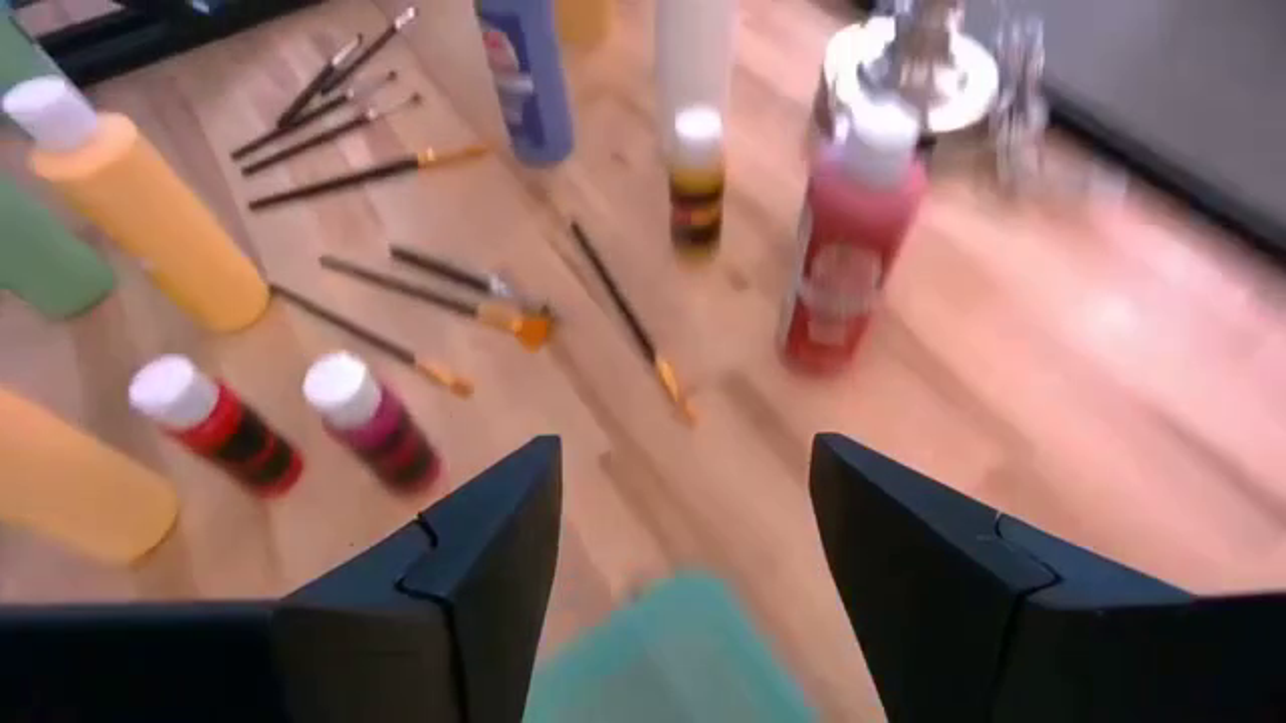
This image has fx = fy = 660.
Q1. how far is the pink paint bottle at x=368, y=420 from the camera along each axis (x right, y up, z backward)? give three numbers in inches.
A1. (-4.8, -1.1, -11.5)

